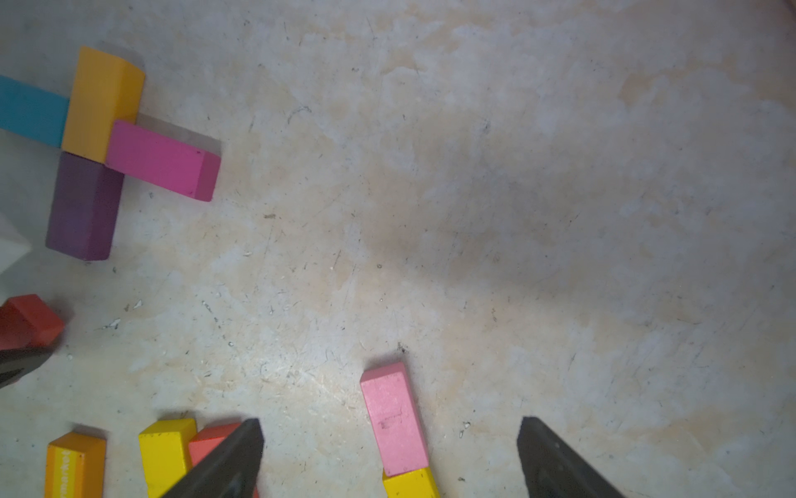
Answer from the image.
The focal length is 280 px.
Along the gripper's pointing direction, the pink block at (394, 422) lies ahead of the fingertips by 4.9 cm.
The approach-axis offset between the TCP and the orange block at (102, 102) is 12.0 cm.
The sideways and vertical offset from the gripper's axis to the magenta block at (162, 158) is 13.8 cm to the left and 6.4 cm up.
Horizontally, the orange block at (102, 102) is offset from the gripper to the left.
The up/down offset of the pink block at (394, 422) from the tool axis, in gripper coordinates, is 7.1 cm down.
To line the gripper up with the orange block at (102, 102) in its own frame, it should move 17.1 cm to the left and 9.2 cm up.
